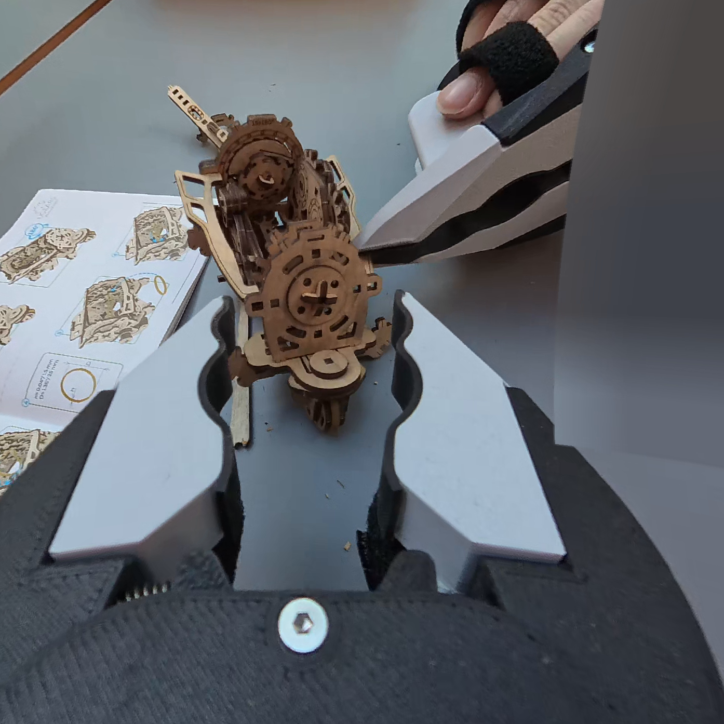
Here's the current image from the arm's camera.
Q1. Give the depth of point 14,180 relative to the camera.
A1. Depth: 26.2 centimeters.

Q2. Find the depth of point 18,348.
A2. Point 18,348 sits about 19.2 centimeters away.

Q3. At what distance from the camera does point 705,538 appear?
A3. The depth is 16.2 centimeters.

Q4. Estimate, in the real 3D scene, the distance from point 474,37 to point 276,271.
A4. roughly 14.9 centimeters

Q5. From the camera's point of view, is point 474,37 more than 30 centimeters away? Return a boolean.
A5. false

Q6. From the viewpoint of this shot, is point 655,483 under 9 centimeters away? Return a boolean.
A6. false

